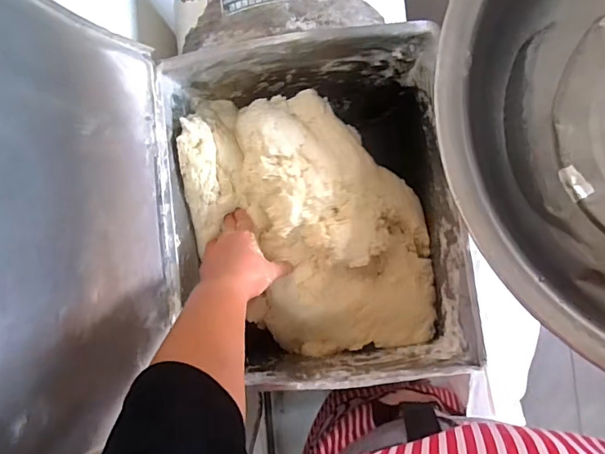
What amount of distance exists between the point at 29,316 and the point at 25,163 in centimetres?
12.5

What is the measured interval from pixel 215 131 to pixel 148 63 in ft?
0.358

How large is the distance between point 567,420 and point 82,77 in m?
0.704

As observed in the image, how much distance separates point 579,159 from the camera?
0.386 meters

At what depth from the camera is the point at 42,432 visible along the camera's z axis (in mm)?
373

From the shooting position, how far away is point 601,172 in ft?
1.251

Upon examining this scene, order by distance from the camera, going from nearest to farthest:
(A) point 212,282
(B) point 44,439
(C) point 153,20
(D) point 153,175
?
(B) point 44,439, (A) point 212,282, (D) point 153,175, (C) point 153,20

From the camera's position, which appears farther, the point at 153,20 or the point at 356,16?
the point at 153,20

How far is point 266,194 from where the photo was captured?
0.574 meters

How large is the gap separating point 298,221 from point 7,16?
0.336 m

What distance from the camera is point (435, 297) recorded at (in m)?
0.650

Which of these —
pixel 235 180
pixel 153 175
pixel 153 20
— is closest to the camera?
pixel 153 175

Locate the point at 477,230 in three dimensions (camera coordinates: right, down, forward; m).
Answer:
(0.114, 0.002, 0.306)

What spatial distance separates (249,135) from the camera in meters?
0.574

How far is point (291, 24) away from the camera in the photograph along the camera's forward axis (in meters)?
0.605

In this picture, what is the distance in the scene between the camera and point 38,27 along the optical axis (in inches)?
16.45

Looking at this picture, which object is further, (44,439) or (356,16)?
(356,16)

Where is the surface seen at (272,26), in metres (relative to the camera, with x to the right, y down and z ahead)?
(-0.039, -0.259, 0.608)

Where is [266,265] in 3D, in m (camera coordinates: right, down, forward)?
(-0.040, 0.044, 0.535)

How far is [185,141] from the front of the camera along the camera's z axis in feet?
1.849

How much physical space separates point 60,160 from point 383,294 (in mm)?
389

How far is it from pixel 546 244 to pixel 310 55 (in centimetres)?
33.8
